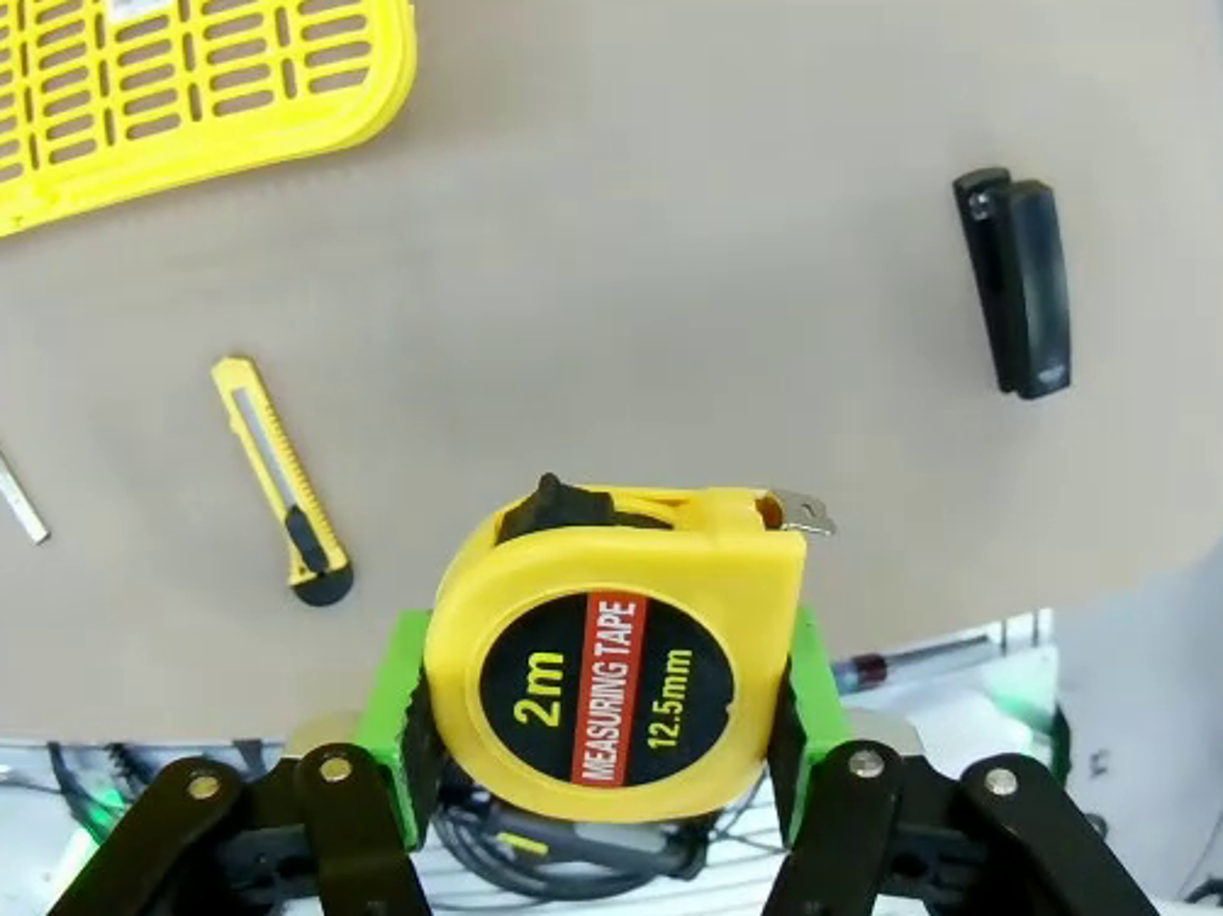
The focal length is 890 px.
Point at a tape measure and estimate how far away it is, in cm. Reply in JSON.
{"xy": [610, 624], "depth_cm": 11.4}
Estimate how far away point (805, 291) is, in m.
0.443
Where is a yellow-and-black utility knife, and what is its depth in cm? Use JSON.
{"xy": [317, 561], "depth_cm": 45.5}
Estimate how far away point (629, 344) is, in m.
0.447
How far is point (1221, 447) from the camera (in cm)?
46.5
